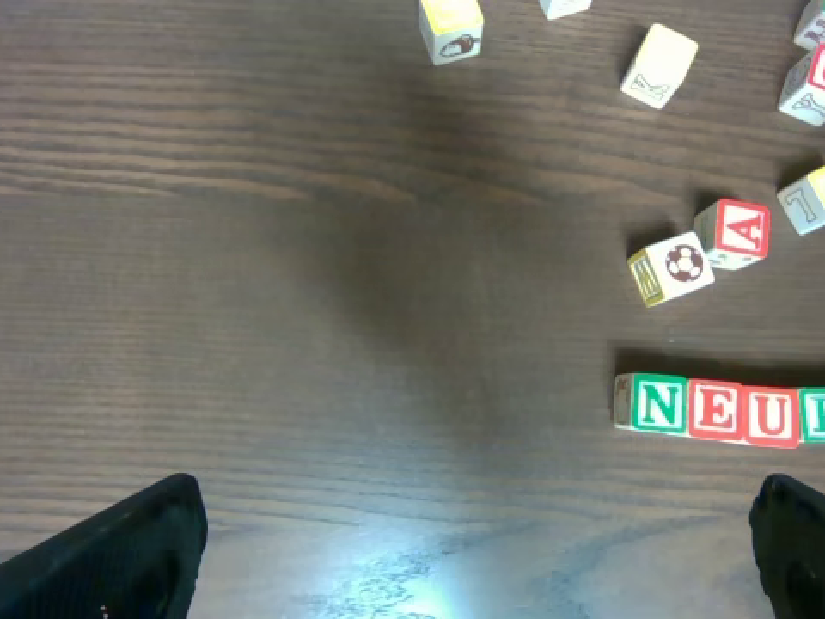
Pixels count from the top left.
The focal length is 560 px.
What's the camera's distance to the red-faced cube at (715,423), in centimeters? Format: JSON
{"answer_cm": 28.5}
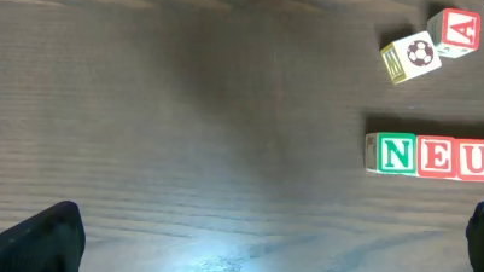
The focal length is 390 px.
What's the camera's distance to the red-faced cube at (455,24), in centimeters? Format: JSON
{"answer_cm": 30.5}
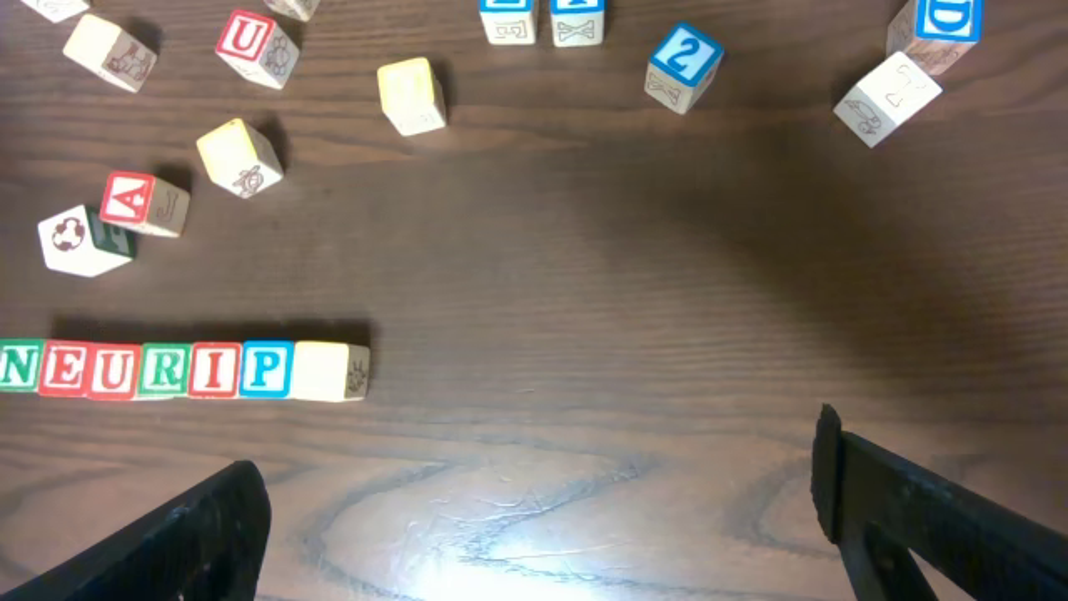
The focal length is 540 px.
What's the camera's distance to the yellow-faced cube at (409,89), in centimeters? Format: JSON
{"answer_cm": 30.3}
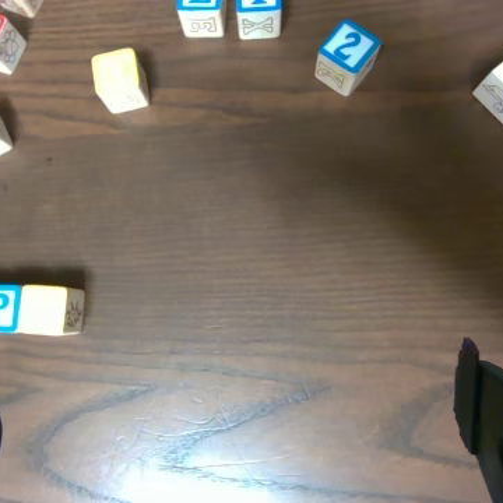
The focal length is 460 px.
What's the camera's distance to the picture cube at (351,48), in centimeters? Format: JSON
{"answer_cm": 29.0}
